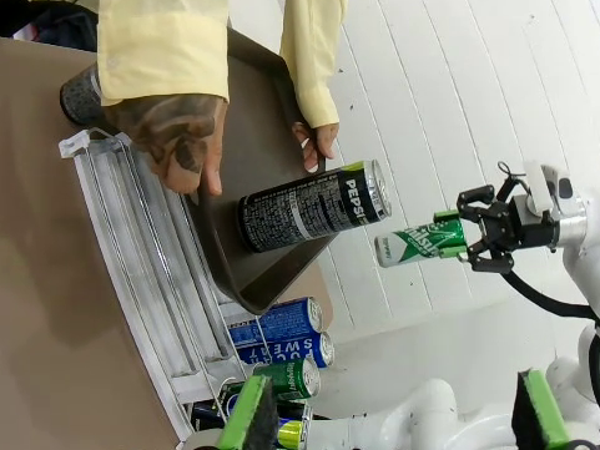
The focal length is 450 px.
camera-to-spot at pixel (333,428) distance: 3.2 feet
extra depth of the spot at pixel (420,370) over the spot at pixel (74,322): 5.1 feet
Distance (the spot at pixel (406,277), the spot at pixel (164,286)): 5.4 feet
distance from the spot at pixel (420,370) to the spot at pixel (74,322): 6.1 feet
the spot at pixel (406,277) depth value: 6.6 feet
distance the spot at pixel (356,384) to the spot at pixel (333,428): 3.8 feet
